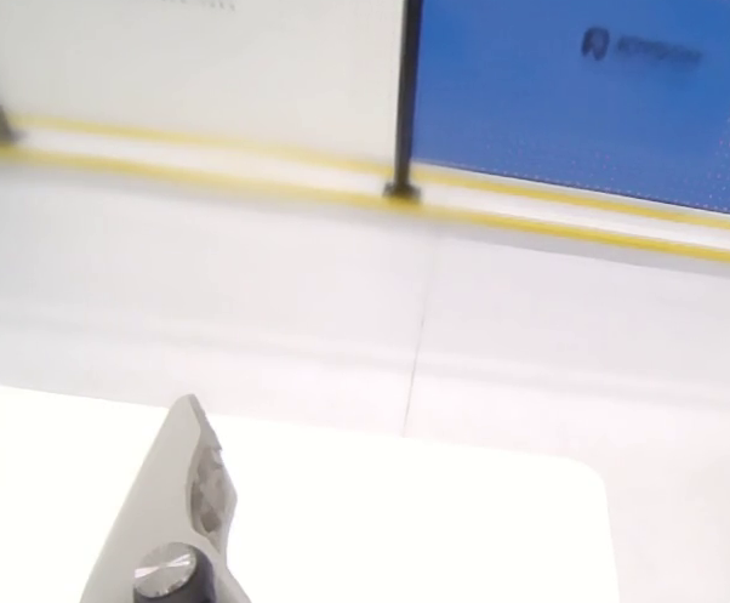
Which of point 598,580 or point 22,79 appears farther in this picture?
point 22,79

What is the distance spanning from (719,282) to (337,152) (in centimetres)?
142.1

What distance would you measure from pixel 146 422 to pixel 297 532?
164mm

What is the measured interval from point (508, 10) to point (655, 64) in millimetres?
503

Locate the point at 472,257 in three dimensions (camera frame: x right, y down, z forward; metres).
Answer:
(0.331, -0.141, 1.863)

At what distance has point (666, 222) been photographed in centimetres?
206.7

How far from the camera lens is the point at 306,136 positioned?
88.12 inches

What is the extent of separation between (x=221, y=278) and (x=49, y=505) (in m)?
1.35

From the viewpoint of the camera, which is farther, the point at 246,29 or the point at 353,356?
the point at 246,29

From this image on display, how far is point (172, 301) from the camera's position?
1686mm

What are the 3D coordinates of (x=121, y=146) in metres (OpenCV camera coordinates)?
(-0.833, -0.535, 2.360)

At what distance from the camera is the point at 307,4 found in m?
1.98

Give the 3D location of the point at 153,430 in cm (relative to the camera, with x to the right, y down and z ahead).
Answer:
(-16.4, 10.2, 50.2)

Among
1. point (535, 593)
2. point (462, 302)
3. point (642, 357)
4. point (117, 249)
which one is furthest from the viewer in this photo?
point (117, 249)

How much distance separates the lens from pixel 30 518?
0.44 m

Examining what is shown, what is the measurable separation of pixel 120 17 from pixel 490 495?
7.113 ft

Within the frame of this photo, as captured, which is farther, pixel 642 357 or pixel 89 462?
pixel 642 357

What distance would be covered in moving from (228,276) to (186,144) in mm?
787

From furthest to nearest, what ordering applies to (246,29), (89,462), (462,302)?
(246,29), (462,302), (89,462)

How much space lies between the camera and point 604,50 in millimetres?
1823

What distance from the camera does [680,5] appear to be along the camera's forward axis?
5.577ft

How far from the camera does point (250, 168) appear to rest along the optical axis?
7.424 feet

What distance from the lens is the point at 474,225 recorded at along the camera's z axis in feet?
6.61
